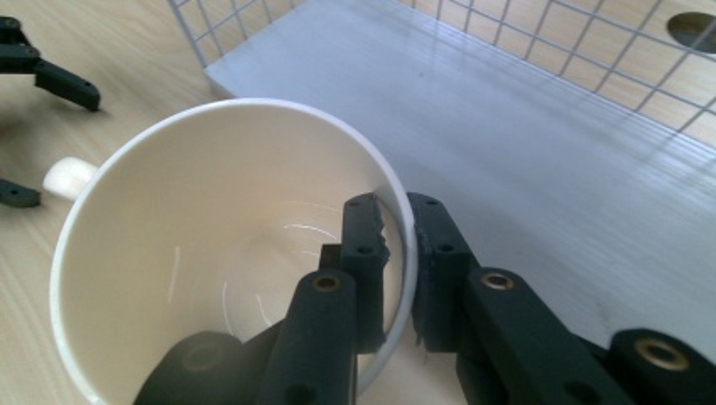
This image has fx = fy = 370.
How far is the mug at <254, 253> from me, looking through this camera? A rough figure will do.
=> 19 cm
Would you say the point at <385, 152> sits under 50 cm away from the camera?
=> yep
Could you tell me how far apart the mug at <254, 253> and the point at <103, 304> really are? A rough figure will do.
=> 9 cm
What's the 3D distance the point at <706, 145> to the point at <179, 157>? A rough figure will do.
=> 28 cm
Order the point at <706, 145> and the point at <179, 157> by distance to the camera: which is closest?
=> the point at <179, 157>
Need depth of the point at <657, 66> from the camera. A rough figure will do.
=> 27 cm
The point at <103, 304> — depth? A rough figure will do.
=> 11 cm
